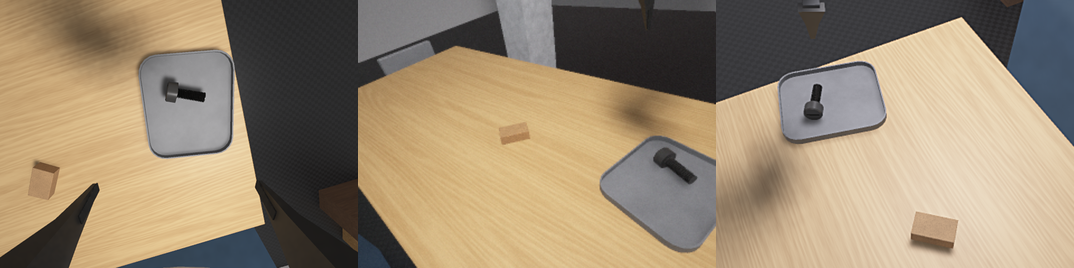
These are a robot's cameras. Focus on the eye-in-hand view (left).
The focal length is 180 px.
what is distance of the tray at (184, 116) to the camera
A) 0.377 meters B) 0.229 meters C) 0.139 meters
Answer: A
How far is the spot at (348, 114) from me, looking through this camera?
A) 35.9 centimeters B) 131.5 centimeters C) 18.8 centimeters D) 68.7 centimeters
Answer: B
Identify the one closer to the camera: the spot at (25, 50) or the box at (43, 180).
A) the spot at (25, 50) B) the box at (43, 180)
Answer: A
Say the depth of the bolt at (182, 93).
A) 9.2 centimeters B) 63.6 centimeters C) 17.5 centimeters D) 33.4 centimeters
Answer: D
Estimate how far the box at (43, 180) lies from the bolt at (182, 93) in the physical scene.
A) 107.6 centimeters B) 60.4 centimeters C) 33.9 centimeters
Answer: C
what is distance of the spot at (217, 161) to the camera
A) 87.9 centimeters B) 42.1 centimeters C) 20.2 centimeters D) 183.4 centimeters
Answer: B
